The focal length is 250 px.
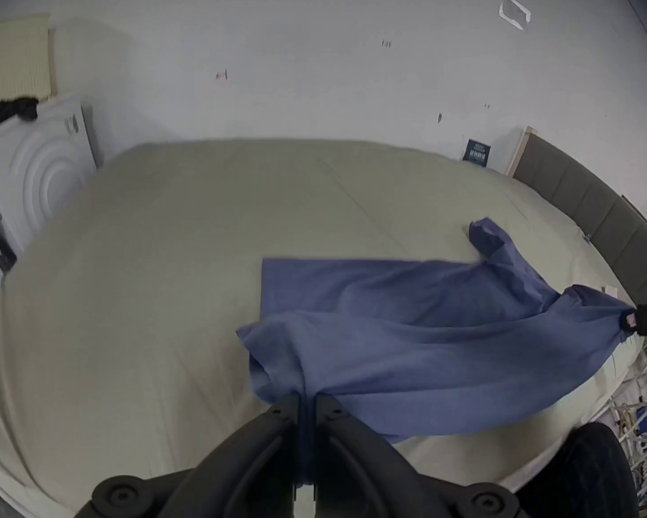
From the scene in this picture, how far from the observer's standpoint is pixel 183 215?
45.3 centimetres

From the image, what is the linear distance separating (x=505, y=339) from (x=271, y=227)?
420 mm

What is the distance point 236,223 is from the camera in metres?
0.448

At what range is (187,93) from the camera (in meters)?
0.810

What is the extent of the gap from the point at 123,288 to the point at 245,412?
0.268 meters

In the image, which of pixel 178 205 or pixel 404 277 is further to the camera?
pixel 178 205

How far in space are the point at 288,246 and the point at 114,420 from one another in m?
0.354

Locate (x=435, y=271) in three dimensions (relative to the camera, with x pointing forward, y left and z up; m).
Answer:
(0.394, -0.185, -0.018)

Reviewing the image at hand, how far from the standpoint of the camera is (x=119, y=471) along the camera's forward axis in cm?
13.2

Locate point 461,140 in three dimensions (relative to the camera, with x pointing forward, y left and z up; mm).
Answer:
(1146, -731, 651)

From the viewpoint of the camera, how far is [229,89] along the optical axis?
2.777 feet

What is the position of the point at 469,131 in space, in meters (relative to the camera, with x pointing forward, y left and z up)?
(1.114, -0.772, 0.697)

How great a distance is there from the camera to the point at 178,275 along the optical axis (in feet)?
1.112

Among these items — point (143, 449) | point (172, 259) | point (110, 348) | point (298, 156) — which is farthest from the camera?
point (298, 156)

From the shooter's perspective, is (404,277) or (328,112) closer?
(404,277)

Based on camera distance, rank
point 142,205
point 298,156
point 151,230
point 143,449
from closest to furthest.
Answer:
point 143,449, point 151,230, point 142,205, point 298,156

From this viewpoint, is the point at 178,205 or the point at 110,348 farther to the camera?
the point at 178,205

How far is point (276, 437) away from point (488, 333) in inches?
13.23

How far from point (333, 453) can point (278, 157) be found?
2.552 ft

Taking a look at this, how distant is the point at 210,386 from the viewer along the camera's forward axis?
23.1cm

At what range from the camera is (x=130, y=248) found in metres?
0.367

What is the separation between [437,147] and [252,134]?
901 millimetres

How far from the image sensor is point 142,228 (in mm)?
412
